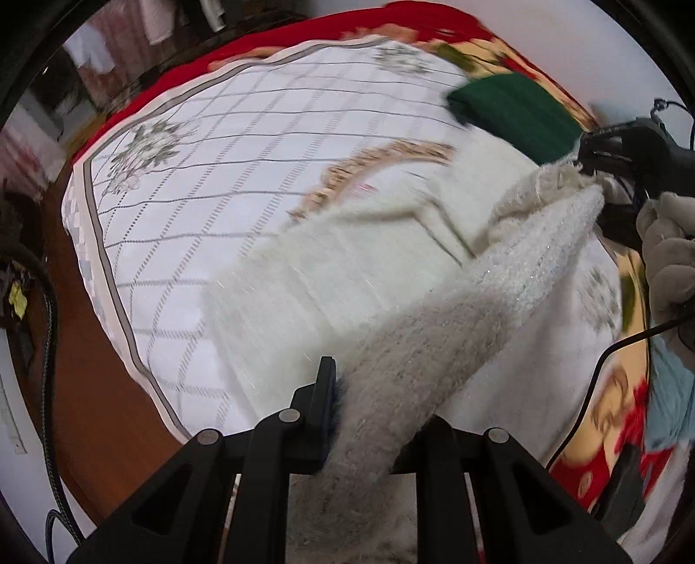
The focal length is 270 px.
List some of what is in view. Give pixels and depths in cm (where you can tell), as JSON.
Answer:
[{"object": "checked white cloth", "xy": [217, 195], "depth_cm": 27.7}, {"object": "red patterned blanket", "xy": [174, 83]}, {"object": "folded dark green garment", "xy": [517, 113], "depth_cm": 30.7}]

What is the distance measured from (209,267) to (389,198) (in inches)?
7.97

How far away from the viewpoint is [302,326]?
8.24 inches

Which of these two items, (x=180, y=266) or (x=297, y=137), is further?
(x=297, y=137)

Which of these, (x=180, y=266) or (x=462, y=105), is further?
(x=462, y=105)

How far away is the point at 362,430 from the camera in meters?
0.067

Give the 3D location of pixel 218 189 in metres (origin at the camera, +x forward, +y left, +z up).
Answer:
(0.279, 0.159, 0.124)

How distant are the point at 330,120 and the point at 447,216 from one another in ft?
0.715

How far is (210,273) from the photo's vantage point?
250mm

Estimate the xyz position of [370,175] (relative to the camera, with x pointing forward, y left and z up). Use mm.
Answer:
(302, -25, 142)

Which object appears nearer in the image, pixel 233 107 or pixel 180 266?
pixel 180 266

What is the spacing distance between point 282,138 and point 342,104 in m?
0.115

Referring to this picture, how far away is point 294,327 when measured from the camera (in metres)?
0.209

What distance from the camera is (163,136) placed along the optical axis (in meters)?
0.282

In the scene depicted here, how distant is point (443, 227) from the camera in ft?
0.859

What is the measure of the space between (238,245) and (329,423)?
238mm

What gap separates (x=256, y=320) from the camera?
212 mm

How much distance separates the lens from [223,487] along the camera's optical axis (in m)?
0.051
